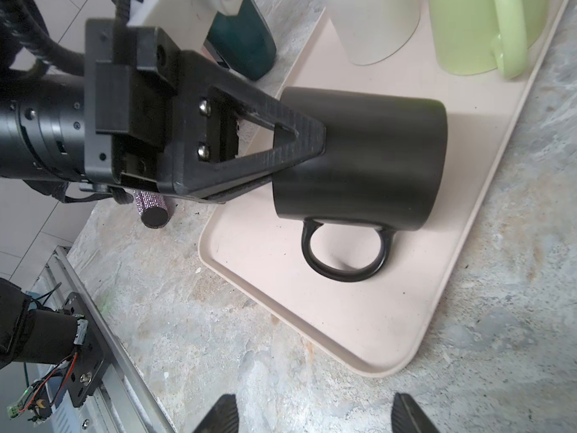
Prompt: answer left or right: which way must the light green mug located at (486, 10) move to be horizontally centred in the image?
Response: Left

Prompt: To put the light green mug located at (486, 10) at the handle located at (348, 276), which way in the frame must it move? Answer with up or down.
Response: Down

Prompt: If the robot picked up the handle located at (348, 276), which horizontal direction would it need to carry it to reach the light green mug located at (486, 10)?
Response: Right

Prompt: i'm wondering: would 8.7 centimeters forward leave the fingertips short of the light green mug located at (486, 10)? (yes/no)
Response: Yes

